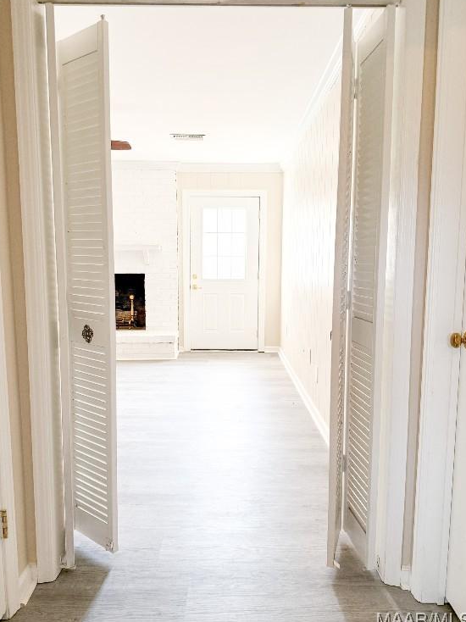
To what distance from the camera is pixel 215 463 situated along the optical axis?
10.0ft

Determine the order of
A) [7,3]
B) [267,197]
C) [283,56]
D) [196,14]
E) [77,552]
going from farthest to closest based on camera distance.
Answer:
[267,197] > [283,56] > [196,14] > [77,552] > [7,3]

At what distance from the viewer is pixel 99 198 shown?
1801mm

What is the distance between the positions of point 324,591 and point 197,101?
11.3ft

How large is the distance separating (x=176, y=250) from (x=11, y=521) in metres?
4.95

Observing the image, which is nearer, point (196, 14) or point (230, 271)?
point (196, 14)

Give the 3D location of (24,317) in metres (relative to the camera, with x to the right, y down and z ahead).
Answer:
(-0.79, 0.02, 1.80)

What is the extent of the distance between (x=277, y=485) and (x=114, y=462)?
1.18m

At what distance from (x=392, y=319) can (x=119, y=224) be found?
16.9 ft

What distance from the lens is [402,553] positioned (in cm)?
188

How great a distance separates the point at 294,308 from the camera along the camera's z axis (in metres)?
5.22

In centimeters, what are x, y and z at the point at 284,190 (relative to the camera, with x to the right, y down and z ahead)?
(68, -160, 630)

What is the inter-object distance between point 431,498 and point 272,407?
2475 mm

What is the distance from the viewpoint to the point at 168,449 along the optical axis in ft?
10.7

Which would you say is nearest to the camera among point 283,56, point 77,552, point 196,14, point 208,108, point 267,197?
point 77,552

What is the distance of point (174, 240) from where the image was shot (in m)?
6.40

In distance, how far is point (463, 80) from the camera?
1.63 metres

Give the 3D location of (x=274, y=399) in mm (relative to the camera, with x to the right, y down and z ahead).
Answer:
(393, 832, 4451)

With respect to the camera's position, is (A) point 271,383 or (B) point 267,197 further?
(B) point 267,197

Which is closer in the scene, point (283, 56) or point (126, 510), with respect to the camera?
point (126, 510)

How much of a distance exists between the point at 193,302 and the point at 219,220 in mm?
1180

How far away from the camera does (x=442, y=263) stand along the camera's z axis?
1.70 meters

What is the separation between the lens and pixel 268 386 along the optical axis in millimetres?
4881
